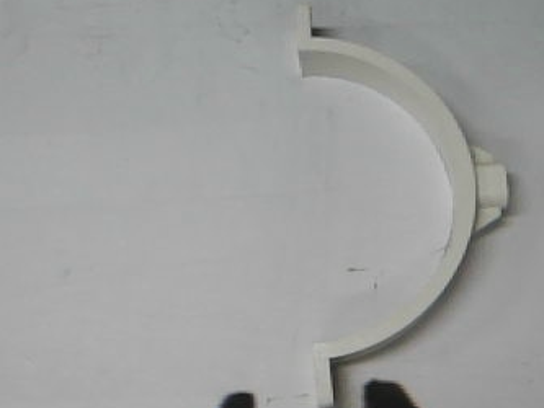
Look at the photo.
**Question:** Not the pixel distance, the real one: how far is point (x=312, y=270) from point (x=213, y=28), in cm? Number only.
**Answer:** 11.0

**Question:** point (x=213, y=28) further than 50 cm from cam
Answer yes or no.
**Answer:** no

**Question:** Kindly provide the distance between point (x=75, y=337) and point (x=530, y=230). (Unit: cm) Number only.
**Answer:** 17.3

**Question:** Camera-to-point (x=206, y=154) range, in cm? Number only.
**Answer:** 31.8

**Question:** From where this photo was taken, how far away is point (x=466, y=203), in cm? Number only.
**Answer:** 28.3

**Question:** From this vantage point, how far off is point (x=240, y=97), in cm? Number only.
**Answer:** 32.5

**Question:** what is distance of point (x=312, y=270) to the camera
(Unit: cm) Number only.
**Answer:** 30.0

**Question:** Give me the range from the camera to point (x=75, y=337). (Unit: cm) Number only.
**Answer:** 29.9

